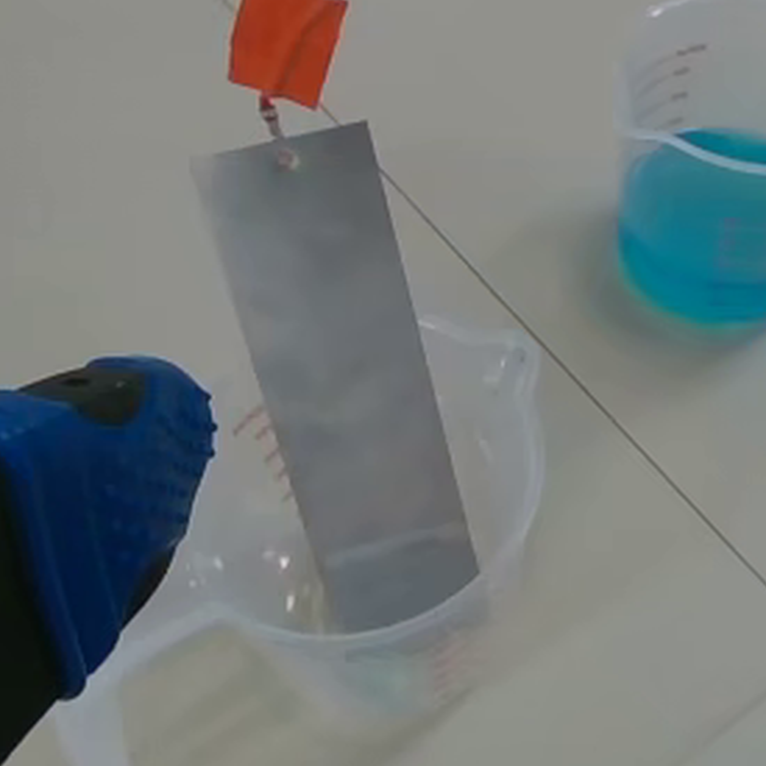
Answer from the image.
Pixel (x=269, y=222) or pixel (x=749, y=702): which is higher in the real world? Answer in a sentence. The one that's higher is pixel (x=269, y=222).
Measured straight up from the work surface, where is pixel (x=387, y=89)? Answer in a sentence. Relative to the work surface, the height of pixel (x=387, y=89) is 0.0 cm.
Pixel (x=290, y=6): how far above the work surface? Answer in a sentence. Pixel (x=290, y=6) is 16.9 cm above the work surface.
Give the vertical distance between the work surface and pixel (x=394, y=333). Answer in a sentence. Relative to the work surface, the height of pixel (x=394, y=333) is 8.3 cm.
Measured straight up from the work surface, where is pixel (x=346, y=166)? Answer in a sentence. Measured up from the work surface, pixel (x=346, y=166) is at 12.0 cm.
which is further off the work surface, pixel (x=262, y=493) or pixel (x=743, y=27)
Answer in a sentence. Of pixel (x=262, y=493) and pixel (x=743, y=27), pixel (x=743, y=27) is higher.
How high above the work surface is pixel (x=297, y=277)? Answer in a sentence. Relative to the work surface, the height of pixel (x=297, y=277) is 10.0 cm.
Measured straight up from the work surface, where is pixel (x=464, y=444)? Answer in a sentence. Relative to the work surface, the height of pixel (x=464, y=444) is 4.9 cm.
